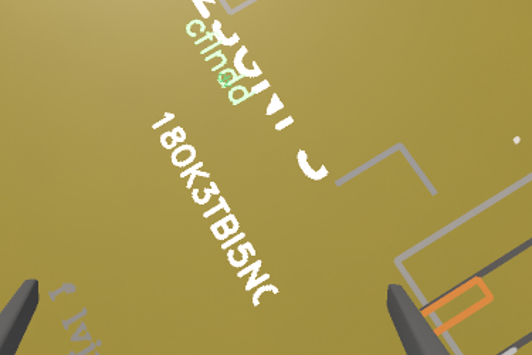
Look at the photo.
how much do i slide the jaws over and up or down so they're lined up on the book @ column 216, row 158
Answer in cm. Answer: right by 0.1 and up by 2.2
Estimate the sideways and vertical offset of the spot at pixel column 248, row 131 from the gripper's line of sight. Answer in cm. Answer: right by 0.9 and up by 2.8
Is the spot at pixel column 399, row 172 within 2 cm of the gripper's line of approach? Reply YES or NO. Answer: NO
Quick check: fingertips to the book @ column 216, row 158, along the approach axis, how far? Answer in cm. Answer: 2.9
What depth would a depth sensor at the camera report for the spot at pixel column 399, row 172? Answer in cm. Answer: 17.8
